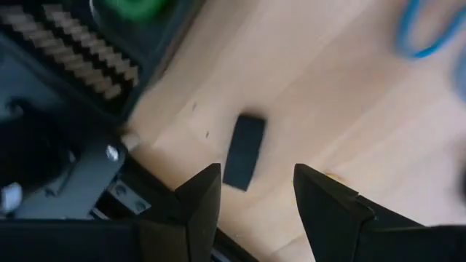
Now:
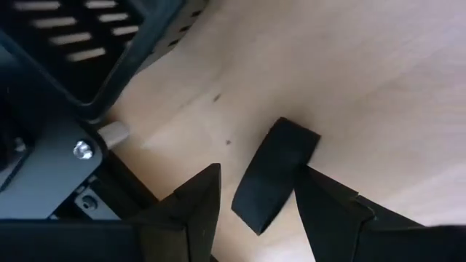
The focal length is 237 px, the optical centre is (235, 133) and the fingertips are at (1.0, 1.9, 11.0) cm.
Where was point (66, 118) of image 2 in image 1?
[102, 132]
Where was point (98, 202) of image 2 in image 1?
[126, 189]
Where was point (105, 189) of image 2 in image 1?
[129, 180]
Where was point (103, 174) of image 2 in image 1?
[126, 170]
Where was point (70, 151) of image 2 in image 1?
[105, 156]
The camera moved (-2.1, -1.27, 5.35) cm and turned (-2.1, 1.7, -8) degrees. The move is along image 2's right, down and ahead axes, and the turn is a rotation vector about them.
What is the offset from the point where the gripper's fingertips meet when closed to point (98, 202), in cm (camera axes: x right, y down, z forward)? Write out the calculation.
Match in image 1: (126, 189)
Lens distortion: small
Without the rotation = (126, 189) rotated by (2.1, -1.7, 8) degrees = (112, 164)
Parallax in y = 164 - 202 = -38 px
Pixels from centre = 164 - 133 = 31 px
Depth = (focal length × move down - pixels from centre × move ahead) / parallax = (237 × (-1.27) - 31 × 5.35) / (-38) = (-300.99 - 165.85) / (-38) = -466.84 / (-38) = 12.3 cm
Right of the camera = (x - centre x) × depth / focal length = (98 - 235) × 12.3 / 237 = -7.1 cm
Down from the camera = (y - centre y) × depth / focal length = (202 - 133) × 12.3 / 237 = 3.6 cm
Offset = (right, down, depth) - fingertips = (-7.1, 3.6, 12.3) - (1.0, 1.9, 11.0) = (-8.1, 1.7, 1.3) cm
Is that point where the fingertips would close? no
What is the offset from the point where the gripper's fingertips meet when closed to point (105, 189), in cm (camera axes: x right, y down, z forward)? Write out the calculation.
Match in image 1: (129, 180)
Lens distortion: small
Without the rotation = (129, 180) rotated by (2.1, -1.7, 8) degrees = (116, 156)
Parallax in y = 156 - 189 = -33 px
Pixels from centre = 156 - 133 = 23 px
Depth = (focal length × move down - pixels from centre × move ahead) / parallax = (237 × (-1.27) - 23 × 5.35) / (-33) = (-300.99 - 123.05) / (-33) = -424.04 / (-33) = 12.8 cm
Right of the camera = (x - centre x) × depth / focal length = (105 - 235) × 12.8 / 237 = -7.0 cm
Down from the camera = (y - centre y) × depth / focal length = (189 - 133) × 12.8 / 237 = 3.0 cm
Offset = (right, down, depth) - fingertips = (-7.0, 3.0, 12.8) - (1.0, 1.9, 11.0) = (-8.0, 1.1, 1.8) cm
Is that point where the fingertips would close? no
